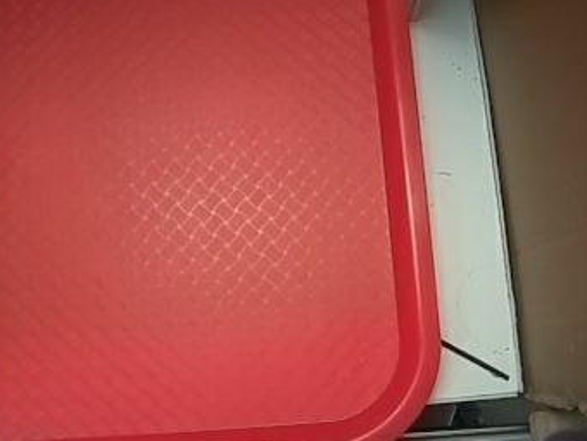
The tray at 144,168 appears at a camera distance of 30.6 cm.
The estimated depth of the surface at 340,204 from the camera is 30.1 cm.
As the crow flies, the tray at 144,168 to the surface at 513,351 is 21.7 cm.
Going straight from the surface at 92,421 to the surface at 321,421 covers 11.8 cm.
